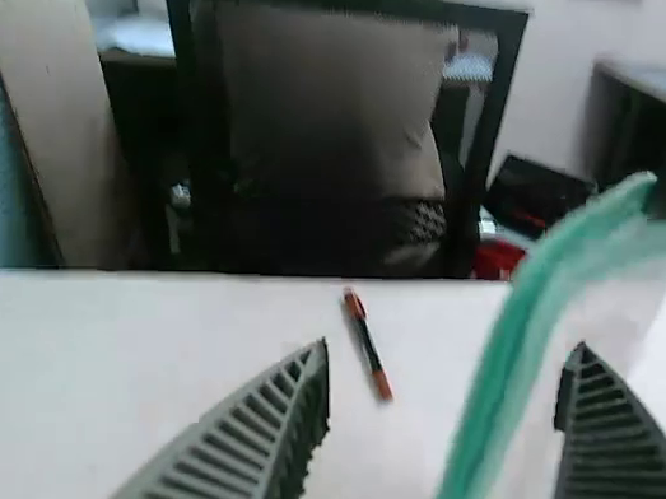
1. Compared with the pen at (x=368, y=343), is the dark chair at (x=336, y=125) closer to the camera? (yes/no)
No
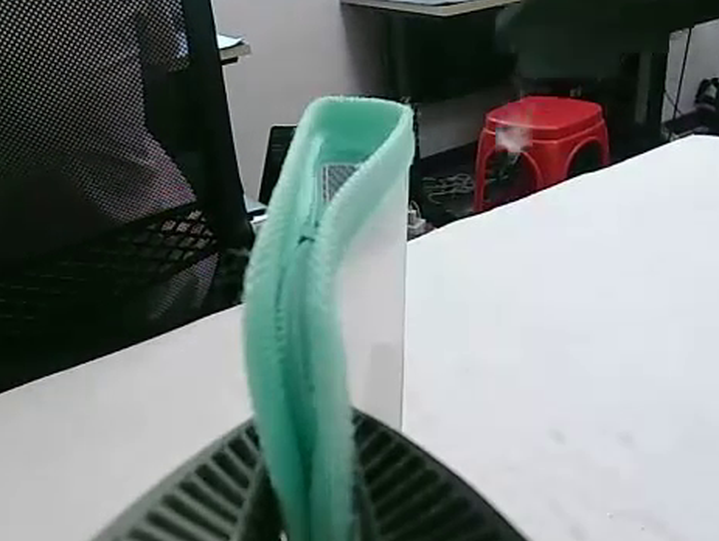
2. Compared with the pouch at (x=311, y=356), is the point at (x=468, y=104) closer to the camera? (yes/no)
No
